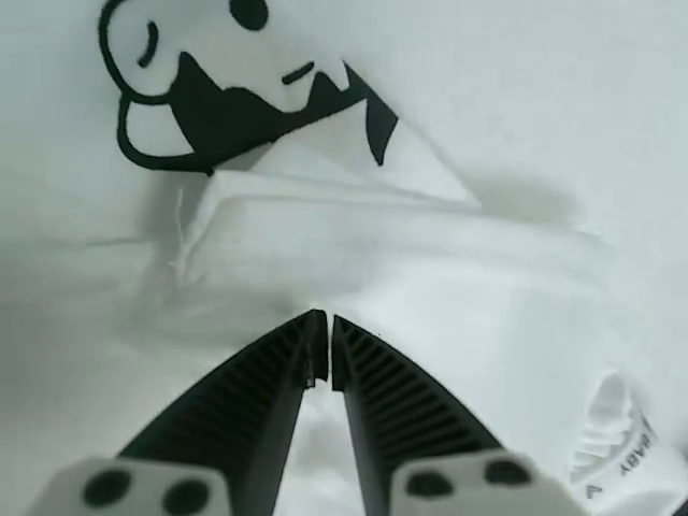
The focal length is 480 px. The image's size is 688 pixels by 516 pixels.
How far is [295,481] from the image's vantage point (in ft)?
0.530

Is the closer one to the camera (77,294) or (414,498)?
(414,498)

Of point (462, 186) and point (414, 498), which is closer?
point (414, 498)

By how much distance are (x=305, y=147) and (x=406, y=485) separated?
9.6 centimetres

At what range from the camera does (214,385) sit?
0.333 ft

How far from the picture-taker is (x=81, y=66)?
131 millimetres

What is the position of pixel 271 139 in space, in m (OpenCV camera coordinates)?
(-0.024, -0.034, 0.139)

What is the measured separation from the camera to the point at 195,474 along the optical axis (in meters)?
0.073

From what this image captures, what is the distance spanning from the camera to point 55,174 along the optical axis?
0.450 feet

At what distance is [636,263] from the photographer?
0.153m

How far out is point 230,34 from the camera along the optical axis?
13.2 centimetres

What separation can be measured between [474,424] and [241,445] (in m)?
0.043

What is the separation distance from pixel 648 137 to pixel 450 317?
0.079 meters

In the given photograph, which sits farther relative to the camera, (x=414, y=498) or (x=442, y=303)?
(x=442, y=303)

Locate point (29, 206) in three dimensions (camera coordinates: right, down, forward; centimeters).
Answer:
(-9.3, -1.5, 13.9)

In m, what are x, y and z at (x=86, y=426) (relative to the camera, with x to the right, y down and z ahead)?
(-0.085, 0.053, 0.154)

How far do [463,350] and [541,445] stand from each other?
0.044 metres

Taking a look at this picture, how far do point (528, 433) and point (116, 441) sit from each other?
134 millimetres

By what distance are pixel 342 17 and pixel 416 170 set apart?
4.6 centimetres

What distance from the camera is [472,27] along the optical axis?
0.135 meters

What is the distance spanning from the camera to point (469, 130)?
0.141 m
